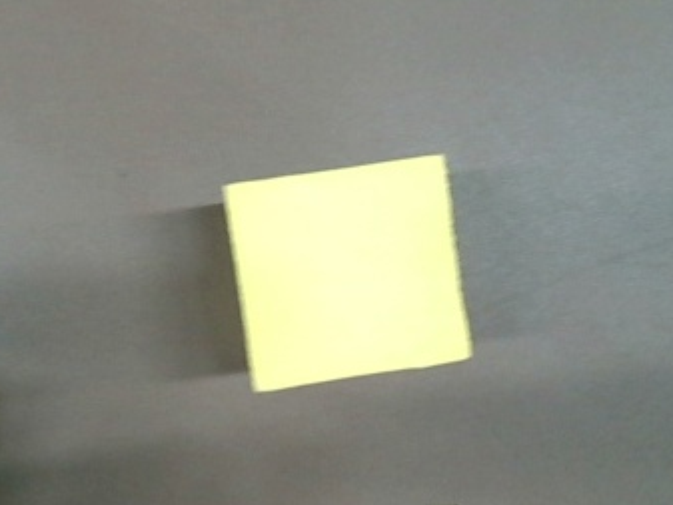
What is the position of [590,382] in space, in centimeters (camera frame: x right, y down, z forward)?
(9.1, 4.7, 29.3)

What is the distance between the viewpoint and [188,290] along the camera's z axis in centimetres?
27.7

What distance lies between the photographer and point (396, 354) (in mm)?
224

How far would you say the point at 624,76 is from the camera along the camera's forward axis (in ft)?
0.974

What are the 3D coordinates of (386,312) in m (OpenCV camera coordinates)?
(0.014, 0.017, 0.224)

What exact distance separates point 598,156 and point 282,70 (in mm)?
120

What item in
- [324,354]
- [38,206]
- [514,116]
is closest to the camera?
[324,354]

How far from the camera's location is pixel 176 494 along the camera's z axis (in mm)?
275

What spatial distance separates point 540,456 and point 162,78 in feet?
0.638

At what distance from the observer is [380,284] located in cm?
22.4

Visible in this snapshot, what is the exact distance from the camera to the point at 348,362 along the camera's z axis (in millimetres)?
223

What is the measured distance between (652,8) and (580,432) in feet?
0.520

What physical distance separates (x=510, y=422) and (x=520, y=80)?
12.5 cm

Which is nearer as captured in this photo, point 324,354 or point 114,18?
point 324,354

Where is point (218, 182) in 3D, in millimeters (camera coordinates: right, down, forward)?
(-43, -26, 279)

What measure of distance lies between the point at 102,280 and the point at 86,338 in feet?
0.071

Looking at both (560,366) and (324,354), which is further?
(560,366)

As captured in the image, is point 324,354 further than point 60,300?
No

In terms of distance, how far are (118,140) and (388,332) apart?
12.5 cm

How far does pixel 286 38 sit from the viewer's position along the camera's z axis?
283mm

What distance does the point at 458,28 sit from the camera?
0.290 metres

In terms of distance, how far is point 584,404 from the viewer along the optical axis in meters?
0.292

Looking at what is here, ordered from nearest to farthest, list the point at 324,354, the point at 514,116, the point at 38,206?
1. the point at 324,354
2. the point at 38,206
3. the point at 514,116
